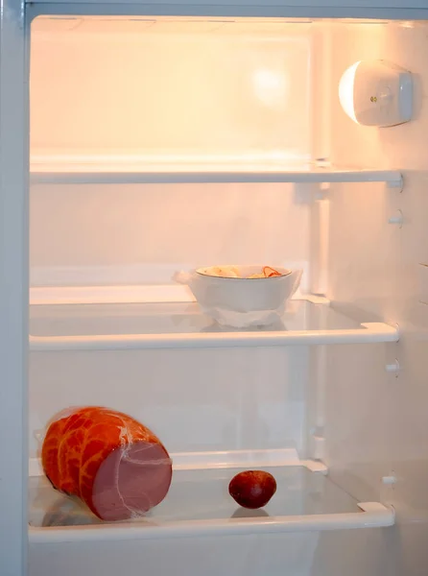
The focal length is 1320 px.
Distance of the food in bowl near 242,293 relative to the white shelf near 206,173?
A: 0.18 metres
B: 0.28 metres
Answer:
A
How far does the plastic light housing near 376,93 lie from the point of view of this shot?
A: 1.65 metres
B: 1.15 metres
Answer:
A
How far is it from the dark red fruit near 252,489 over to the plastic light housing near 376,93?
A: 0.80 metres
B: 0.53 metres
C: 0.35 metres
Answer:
B
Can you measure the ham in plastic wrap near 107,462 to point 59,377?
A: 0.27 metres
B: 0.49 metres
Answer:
A
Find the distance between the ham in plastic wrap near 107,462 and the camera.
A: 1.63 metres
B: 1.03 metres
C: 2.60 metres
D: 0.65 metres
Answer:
A
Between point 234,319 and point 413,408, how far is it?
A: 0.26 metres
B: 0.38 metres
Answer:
A
